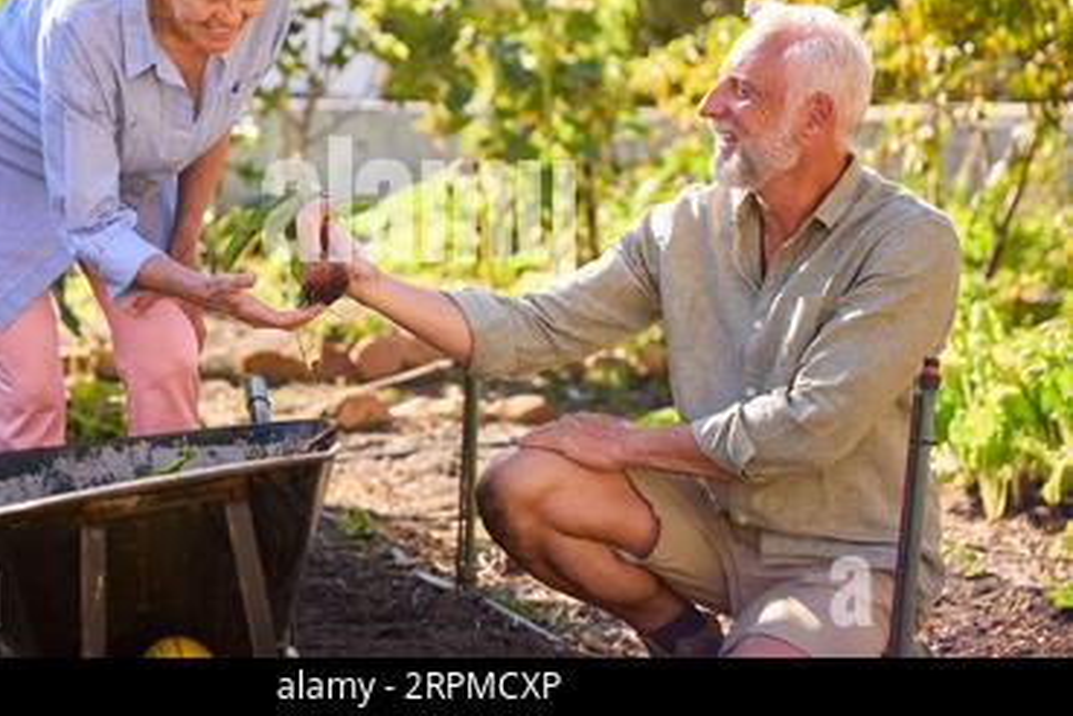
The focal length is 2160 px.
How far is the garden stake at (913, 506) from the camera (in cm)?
270.5
